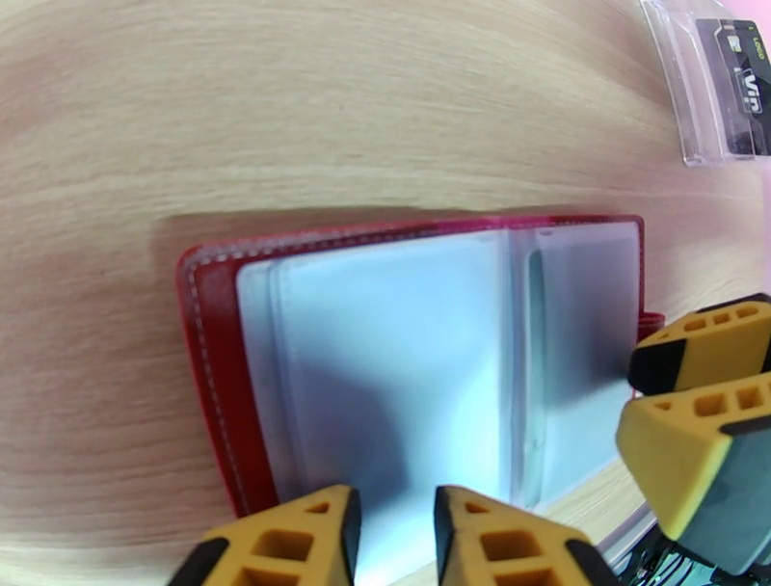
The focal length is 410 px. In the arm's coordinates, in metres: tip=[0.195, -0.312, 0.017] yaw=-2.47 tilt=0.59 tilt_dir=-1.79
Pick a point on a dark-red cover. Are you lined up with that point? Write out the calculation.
Dark-red cover: pixel (207, 337)
Going straight down, the gripper lands at: (387, 488)
Error right in the image ≈ -0.040 m
Error up in the image ≈ 0.042 m
Image right, in the arm's axes = (cos(yaw), sin(yaw)) = (cos(-2.47), sin(-2.47)) = (-0.783, -0.622)
Image up, in the arm's axes = (-sin(yaw), cos(yaw)) = (0.622, -0.783)
Move = error right * image right + error up * image up = -0.040 * (-0.783, -0.622) + 0.042 * (0.622, -0.783) = (0.057, -0.008) m
New position = tip + move = (0.195, -0.312) + (0.057, -0.008) = (0.252, -0.320) m
Length of the move = sqrt(0.057^2 + (-0.008)^2) = 0.058 m
Lined up (within 0.02 m)? 0.058 >= 0.02, so no
